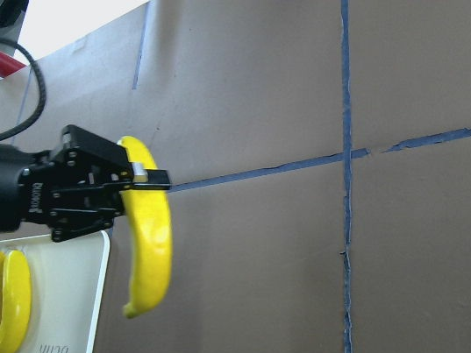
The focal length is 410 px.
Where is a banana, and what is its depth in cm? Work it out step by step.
Pixel: (16, 276)
Opposite edges: (15, 250), (15, 352)
Size in the image = 352 - 250 = 102 px
Physical size: about 17.5 cm
Depth = focal length * physical size / size in the image = 410 * 17.5 / 102 = 70.3 cm
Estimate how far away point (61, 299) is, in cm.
65.8
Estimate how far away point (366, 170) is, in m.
0.442
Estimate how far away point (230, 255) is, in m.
0.507
